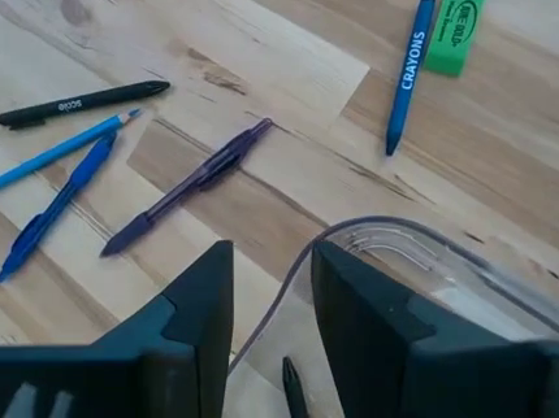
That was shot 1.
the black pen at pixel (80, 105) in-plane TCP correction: 120 millimetres to the left, then 5 millimetres up
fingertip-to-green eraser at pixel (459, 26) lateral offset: 106 millimetres to the right
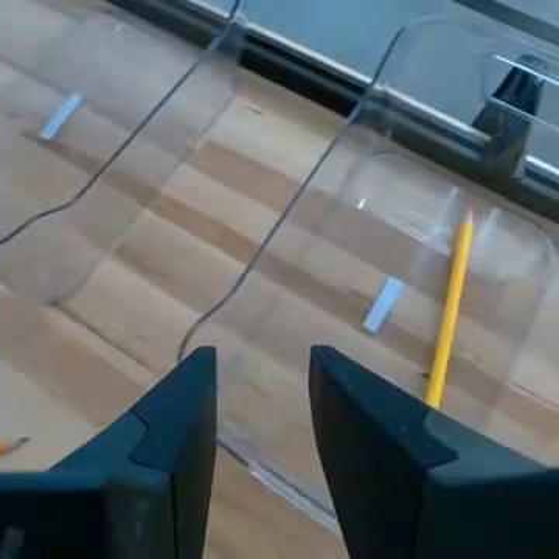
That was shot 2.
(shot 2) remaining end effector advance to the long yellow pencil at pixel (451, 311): 198 millimetres
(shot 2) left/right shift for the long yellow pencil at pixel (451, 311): 135 millimetres to the right
